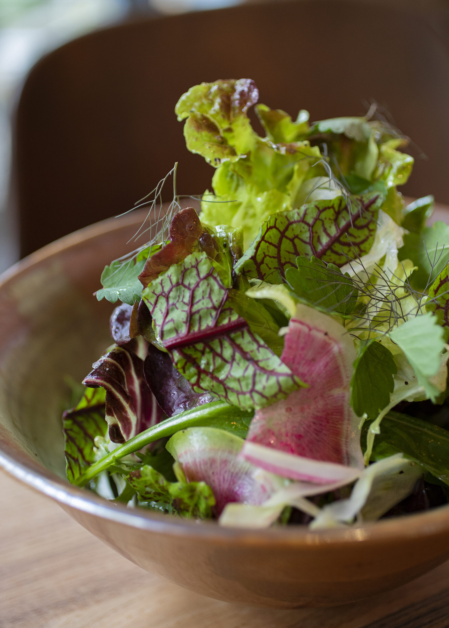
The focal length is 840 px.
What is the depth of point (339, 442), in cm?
25.9
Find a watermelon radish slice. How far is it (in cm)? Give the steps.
Position in the image: (311, 409)
Edge pixels: (302, 478), (322, 313)
Apparent size = √((322 − 302)² + (478 − 313)²) = 166 px
True size ≈ 5.1 cm
Depth = focal length × true size / apparent size = 840 × 5.1 / 166 = 25.8 cm
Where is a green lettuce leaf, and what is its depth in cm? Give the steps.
Position in the image: (214, 337)
Edge pixels: (160, 276), (269, 402)
Apparent size = √((269 − 160)² + (402 − 276)²) = 167 px
True size ≈ 5.2 cm
Depth = focal length × true size / apparent size = 840 × 5.2 / 167 = 26.2 cm
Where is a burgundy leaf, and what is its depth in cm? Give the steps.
Position in the image: (124, 394)
Edge pixels: (111, 350), (137, 433)
Apparent size = √((137 − 111)² + (433 − 350)²) = 87 px
True size ≈ 3.2 cm
Depth = focal length × true size / apparent size = 840 × 3.2 / 87 = 30.9 cm
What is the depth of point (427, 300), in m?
0.28
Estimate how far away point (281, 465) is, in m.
0.24
